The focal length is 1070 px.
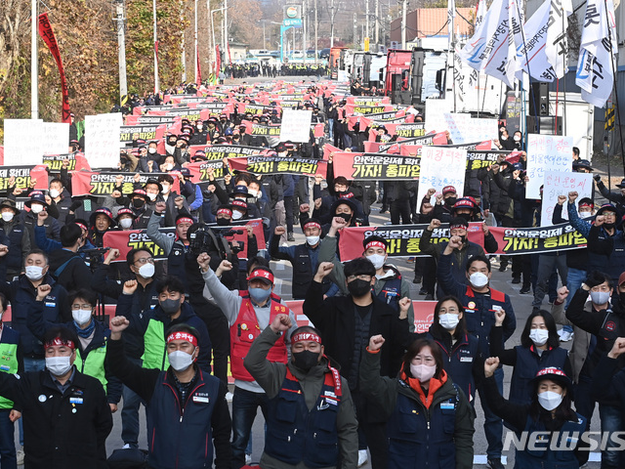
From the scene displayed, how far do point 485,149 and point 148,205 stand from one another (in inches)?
283

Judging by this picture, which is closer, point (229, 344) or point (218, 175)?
point (229, 344)

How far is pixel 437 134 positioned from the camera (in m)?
22.7

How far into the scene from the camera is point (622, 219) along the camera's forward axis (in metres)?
10.4

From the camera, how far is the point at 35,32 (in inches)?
951

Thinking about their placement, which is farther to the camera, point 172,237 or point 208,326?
point 172,237

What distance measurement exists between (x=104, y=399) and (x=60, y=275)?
3142 millimetres

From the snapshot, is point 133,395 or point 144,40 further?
point 144,40

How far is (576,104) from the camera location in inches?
1079

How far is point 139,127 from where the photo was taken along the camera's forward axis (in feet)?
81.6

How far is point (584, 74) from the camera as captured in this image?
626 inches

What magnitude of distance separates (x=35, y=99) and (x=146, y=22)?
34.5 meters

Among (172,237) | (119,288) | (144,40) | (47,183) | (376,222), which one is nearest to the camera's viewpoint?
(119,288)

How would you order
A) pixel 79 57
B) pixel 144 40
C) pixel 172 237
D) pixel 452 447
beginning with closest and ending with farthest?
pixel 452 447 < pixel 172 237 < pixel 79 57 < pixel 144 40

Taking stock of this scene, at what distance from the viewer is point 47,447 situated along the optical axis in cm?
614

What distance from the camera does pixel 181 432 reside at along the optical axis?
19.2ft

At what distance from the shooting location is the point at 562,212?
1298cm

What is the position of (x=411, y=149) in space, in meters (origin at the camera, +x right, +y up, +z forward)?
(1.73, 1.48, 18.74)

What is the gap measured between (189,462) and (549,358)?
8.74 ft

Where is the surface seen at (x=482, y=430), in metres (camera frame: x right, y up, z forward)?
(1.42, -1.63, 8.90)

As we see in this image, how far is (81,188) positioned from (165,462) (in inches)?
427

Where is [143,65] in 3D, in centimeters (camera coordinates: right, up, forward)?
(-886, 881, 5582)

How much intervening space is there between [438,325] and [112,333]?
230 centimetres
